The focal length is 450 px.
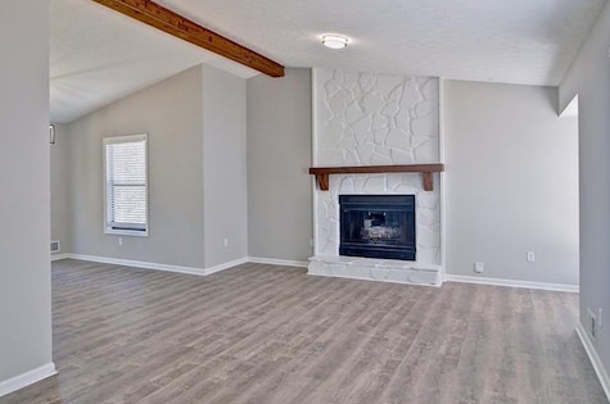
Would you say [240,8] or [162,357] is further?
[240,8]

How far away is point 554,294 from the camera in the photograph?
5.41 metres

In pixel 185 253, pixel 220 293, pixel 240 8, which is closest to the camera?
pixel 240 8

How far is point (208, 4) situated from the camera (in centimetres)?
389

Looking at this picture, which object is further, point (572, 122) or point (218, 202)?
point (218, 202)

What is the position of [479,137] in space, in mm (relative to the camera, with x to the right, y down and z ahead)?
(2213, -823, 5906)

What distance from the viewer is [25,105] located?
2.79 meters

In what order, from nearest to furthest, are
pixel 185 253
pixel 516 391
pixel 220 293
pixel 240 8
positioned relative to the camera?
pixel 516 391 < pixel 240 8 < pixel 220 293 < pixel 185 253

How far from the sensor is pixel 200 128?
6195 mm

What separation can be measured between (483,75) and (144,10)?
12.5 ft

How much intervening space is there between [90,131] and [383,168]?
4891 mm

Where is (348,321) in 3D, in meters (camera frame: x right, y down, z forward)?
(0.40, 1.12, 4.25)

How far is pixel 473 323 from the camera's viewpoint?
425 cm

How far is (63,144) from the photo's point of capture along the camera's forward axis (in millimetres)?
7593

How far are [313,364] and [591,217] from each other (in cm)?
223

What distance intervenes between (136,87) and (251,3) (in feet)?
11.5

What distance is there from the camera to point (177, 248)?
254 inches

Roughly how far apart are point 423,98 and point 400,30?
230 centimetres

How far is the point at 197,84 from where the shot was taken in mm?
6212

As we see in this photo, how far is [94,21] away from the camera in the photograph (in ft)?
13.8

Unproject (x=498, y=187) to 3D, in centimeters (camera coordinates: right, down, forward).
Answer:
(242, -18, 583)

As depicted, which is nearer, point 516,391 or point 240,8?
point 516,391

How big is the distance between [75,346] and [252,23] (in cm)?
335
